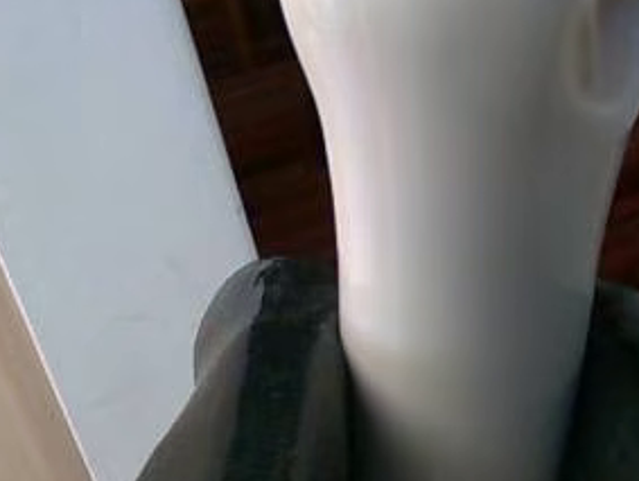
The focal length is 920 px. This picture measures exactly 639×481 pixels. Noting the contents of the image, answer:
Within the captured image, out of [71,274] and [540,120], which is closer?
[540,120]

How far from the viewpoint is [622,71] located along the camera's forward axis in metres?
0.064

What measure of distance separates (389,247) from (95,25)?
50.4cm

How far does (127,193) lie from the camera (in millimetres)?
569

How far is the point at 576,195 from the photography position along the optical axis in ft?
0.217

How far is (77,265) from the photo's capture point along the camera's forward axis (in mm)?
571

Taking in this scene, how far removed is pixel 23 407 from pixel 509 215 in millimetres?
1034

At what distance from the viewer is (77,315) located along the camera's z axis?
0.580m

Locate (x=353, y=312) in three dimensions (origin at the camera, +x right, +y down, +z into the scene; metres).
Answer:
(0.003, 0.006, 0.072)

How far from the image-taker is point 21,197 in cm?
55.1

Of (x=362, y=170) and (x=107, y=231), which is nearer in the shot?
(x=362, y=170)

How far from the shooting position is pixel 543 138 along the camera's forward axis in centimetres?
6.2

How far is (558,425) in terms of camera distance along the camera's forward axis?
0.074 m

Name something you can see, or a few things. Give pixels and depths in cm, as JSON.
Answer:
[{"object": "brush", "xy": [475, 150], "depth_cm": 6.2}]

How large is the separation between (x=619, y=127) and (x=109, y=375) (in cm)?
56.0

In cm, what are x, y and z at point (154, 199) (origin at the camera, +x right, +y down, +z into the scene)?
(-10.1, -2.5, 57.4)
